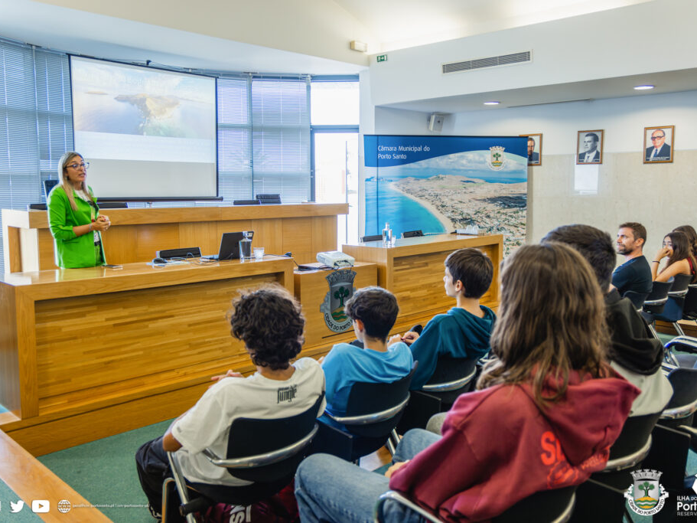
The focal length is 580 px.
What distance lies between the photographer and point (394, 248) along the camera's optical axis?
481cm

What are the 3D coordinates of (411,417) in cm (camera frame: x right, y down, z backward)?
(27, 66, -243)

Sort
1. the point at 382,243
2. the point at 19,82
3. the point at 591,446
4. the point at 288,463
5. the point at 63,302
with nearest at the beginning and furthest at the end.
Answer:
the point at 591,446
the point at 288,463
the point at 63,302
the point at 382,243
the point at 19,82

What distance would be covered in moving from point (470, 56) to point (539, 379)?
6.18m

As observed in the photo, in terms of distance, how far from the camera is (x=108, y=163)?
6.78 meters

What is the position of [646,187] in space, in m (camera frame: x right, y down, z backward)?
(3.59, -0.89, -6.92)

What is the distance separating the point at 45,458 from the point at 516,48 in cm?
580

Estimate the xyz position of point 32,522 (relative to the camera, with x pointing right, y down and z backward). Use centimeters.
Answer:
(-112, 93, -205)

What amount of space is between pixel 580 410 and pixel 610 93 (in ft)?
21.2

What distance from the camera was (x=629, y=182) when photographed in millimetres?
7050

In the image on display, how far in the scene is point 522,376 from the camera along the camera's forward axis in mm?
1190

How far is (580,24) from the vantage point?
19.1 feet

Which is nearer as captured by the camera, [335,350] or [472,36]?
[335,350]

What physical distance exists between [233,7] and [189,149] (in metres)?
1.87

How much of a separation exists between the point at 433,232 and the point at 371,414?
5670 mm

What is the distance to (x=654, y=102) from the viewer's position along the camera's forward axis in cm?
674

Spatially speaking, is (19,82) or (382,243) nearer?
(382,243)

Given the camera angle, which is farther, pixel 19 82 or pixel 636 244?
pixel 19 82

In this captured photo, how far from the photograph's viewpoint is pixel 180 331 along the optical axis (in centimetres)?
361

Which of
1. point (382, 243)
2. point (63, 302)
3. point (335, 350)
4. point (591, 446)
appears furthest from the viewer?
point (382, 243)

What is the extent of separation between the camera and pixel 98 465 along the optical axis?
2846mm

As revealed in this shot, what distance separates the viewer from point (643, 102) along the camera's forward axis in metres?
6.83

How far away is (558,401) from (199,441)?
1.03 metres
